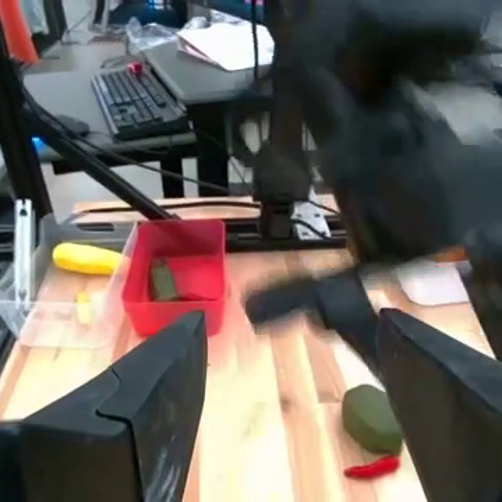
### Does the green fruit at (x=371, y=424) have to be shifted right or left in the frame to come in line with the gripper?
left

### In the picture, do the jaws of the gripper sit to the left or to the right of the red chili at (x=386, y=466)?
left

